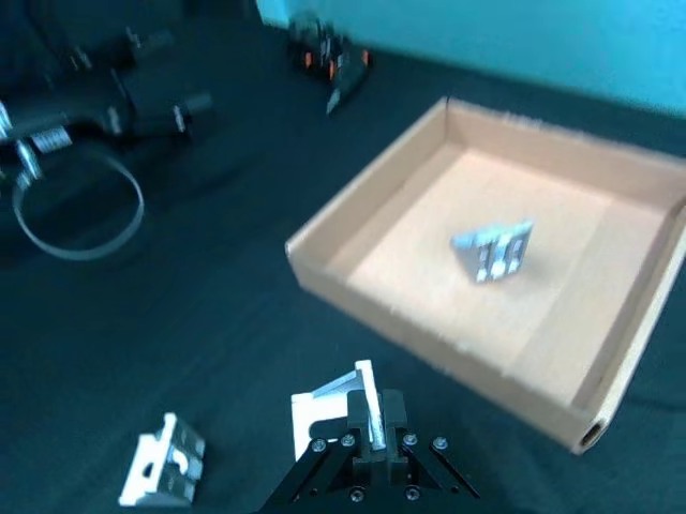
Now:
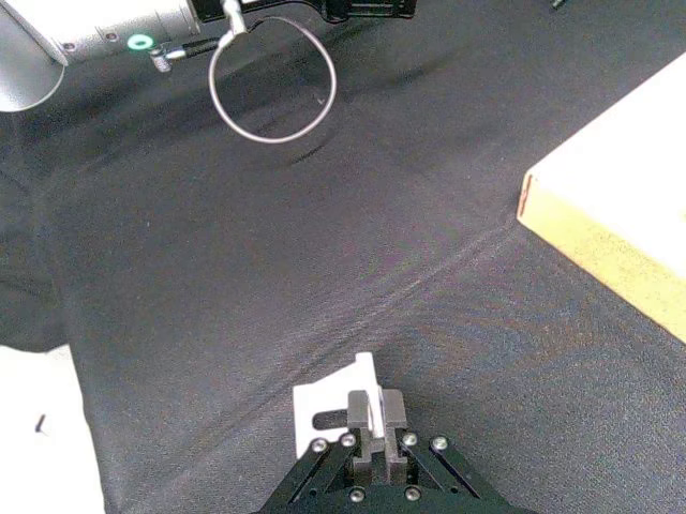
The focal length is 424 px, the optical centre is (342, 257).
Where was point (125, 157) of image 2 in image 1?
out of view
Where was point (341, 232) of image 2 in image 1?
[156, 325]
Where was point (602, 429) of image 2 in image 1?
hidden
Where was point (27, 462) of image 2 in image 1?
out of view
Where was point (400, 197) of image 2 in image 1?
[205, 286]
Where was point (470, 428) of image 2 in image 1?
[261, 464]
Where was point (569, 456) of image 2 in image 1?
hidden
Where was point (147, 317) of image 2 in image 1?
out of view
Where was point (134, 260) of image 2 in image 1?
out of view
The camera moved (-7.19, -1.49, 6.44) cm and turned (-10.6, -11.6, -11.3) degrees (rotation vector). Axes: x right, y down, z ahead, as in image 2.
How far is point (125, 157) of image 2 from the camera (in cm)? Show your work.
In image 1: out of view, so can't triangulate
Depth ≈ 34.1 cm
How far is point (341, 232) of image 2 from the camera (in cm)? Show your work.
In image 1: (156, 325)
Lens distortion: small
Corrected for the turn = (156, 325) rotated by (10.6, 11.6, 11.3) degrees = (250, 217)
Parallax in x = 250 - 341 = -91 px
Pixels from centre = 250 - 342 = -92 px
Depth = (focal length × move right - pixels from centre × move ahead) / parallax = (424 × (-7.19) - (-92) × 6.44) / (-91) = (-3048.56 - (-592.48)) / (-91) = -2456.08 / (-91) = 27.0 cm
